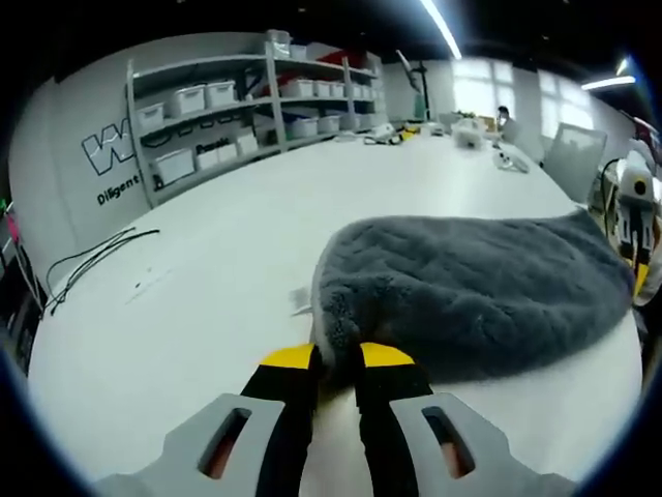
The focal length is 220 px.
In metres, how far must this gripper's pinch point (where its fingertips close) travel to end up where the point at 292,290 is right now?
0.071

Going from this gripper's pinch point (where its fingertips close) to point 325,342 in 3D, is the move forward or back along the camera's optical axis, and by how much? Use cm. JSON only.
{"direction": "back", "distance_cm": 2.2}

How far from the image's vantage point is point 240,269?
219mm

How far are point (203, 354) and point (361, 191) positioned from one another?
0.339 m

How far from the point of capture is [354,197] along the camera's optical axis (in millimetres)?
352

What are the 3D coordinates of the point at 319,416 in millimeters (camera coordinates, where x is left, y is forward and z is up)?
(9, 93, -91)

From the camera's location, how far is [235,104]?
62.51 inches

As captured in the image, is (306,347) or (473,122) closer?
(306,347)

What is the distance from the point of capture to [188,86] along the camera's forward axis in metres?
1.518

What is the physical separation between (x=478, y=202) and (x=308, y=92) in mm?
2881

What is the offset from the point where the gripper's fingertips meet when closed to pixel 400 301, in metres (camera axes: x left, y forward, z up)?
(-0.041, -0.001, 0.019)

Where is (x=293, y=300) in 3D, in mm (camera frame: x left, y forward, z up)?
(34, 174, -43)

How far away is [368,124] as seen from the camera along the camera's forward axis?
373.2cm

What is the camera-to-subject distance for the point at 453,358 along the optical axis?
0.362ft

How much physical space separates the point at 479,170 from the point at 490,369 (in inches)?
21.13

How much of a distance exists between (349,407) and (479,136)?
3.434 ft

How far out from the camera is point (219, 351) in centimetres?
13.3

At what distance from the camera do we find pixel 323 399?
0.103 m

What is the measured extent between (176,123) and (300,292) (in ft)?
6.627

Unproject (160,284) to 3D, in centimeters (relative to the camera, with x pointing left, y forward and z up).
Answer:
(22.1, 21.1, -4.5)

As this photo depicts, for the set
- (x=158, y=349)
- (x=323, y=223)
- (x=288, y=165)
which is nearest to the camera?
(x=158, y=349)

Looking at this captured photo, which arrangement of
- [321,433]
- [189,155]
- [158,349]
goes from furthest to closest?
1. [189,155]
2. [158,349]
3. [321,433]

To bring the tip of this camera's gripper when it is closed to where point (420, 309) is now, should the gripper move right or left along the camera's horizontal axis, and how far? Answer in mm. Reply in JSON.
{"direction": "right", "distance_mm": 53}

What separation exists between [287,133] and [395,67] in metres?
3.716

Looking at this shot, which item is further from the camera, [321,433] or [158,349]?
[158,349]

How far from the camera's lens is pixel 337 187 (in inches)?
16.01

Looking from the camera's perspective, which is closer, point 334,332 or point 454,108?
point 334,332
